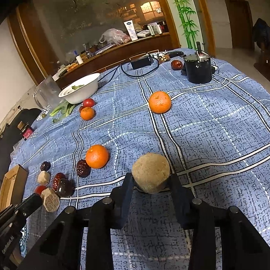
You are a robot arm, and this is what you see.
The tan ball at (150, 172) measures 34 mm across.
